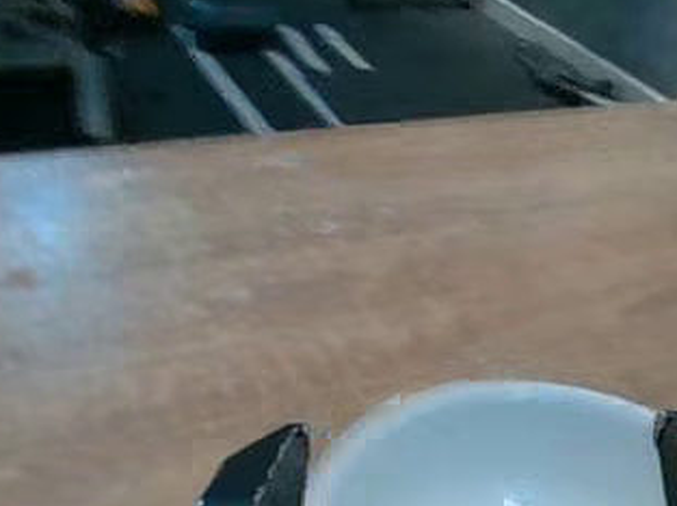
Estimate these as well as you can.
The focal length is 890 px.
> Which has the lower depth value, pixel (414, 200) or pixel (554, 398)?
1: pixel (414, 200) 2: pixel (554, 398)
2
> depth of pixel (202, 392)
1: 63.3 centimetres 2: 32.9 centimetres 3: 121.7 centimetres
2
> Figure out whether pixel (368, 483) or pixel (18, 461) is nearer the camera.
1: pixel (368, 483) 2: pixel (18, 461)
1
> I'm trying to figure out if pixel (236, 463) or pixel (630, 336) is closer to the camera. Which?
1: pixel (236, 463) 2: pixel (630, 336)
1
